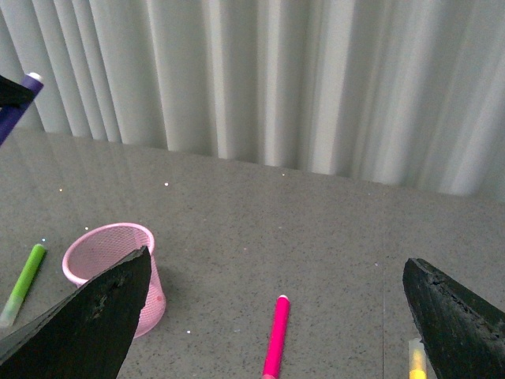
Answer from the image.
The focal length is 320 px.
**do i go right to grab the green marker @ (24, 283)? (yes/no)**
No.

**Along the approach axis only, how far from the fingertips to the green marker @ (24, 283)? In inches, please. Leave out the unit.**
8.4

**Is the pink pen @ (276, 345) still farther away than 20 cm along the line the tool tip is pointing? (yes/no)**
No.

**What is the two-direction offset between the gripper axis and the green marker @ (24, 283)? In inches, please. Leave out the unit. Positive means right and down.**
-12.0, 9.2

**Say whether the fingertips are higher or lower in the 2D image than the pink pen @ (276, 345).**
Higher.

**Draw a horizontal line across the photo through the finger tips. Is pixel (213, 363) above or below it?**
Below.

